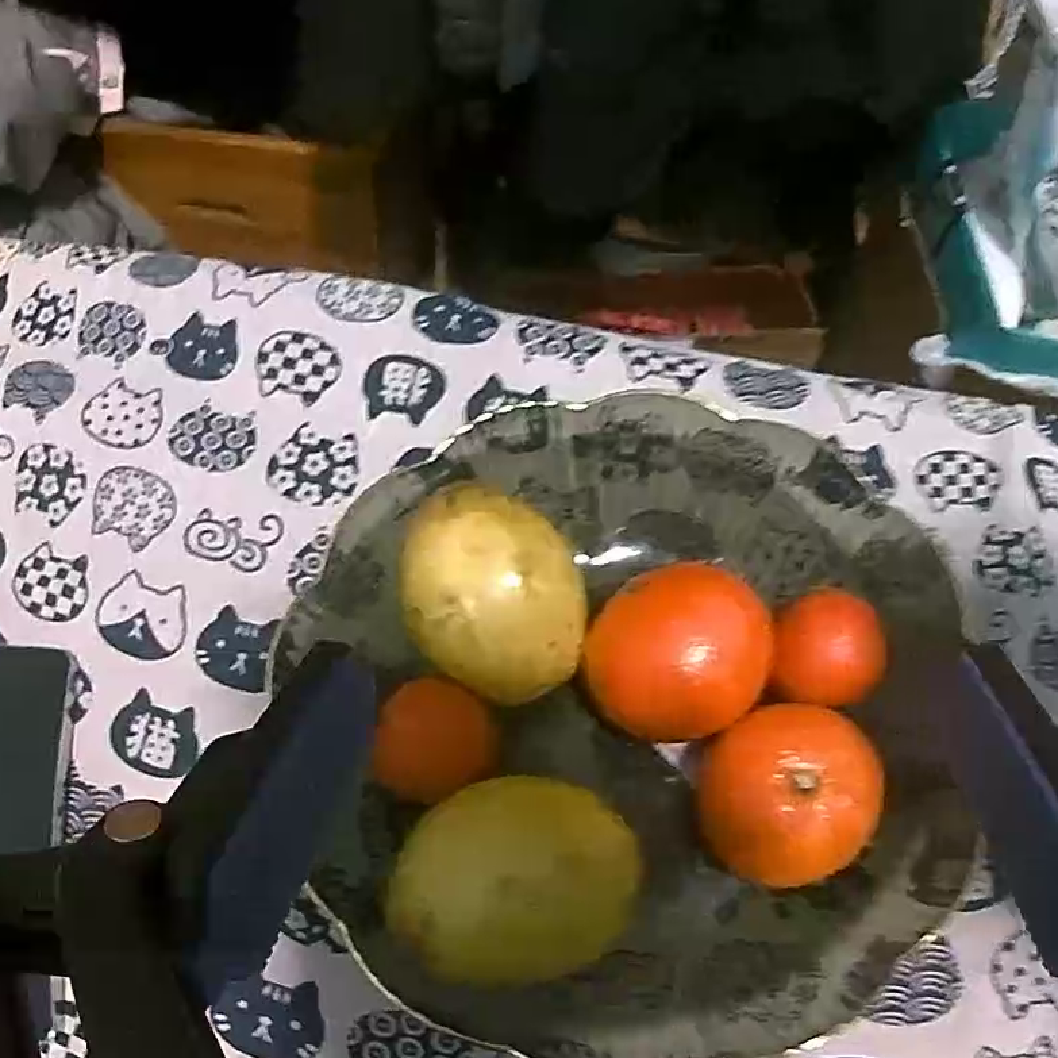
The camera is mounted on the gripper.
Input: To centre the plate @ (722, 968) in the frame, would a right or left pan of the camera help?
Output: right
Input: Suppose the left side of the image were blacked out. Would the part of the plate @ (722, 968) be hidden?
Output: no
